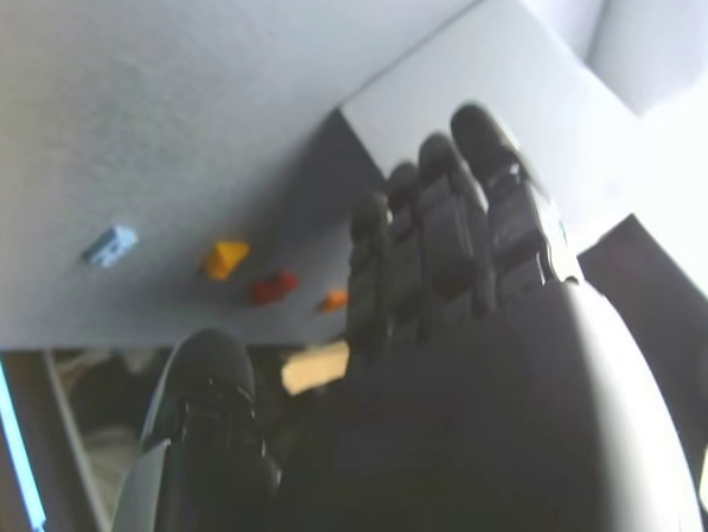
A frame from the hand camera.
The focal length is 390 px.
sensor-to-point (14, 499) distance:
48 centimetres.
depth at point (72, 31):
18 centimetres.
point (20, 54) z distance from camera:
18 centimetres.
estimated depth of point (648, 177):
21 centimetres.
